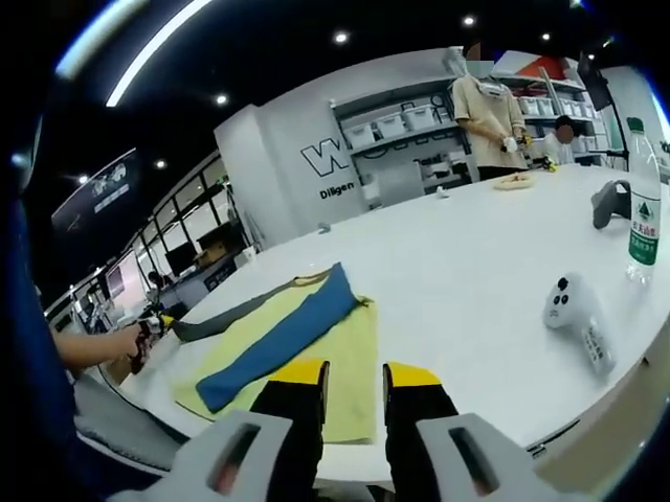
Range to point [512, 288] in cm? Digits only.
25.3
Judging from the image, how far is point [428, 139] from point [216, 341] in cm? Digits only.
296.3
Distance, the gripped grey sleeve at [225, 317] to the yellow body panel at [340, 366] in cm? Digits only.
44.8
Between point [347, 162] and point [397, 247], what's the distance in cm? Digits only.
242.7
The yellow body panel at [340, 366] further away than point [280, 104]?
no
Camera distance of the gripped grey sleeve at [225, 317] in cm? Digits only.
54.7
